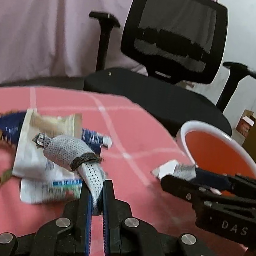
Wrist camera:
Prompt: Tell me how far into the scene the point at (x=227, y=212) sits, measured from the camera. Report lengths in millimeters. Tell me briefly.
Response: Along the camera's viewing axis, the point at (x=227, y=212) is 107mm out.

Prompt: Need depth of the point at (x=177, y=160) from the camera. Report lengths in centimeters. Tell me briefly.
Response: Along the camera's viewing axis, the point at (x=177, y=160) is 25.1cm out.

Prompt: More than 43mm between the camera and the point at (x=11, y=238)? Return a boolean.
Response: True

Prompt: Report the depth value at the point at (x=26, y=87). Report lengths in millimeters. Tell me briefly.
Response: In camera coordinates, the point at (x=26, y=87) has a depth of 311mm.

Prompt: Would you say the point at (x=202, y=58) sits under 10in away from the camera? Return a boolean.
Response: False

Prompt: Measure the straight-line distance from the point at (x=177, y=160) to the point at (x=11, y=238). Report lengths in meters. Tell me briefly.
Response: The distance from the point at (x=177, y=160) to the point at (x=11, y=238) is 0.228m.

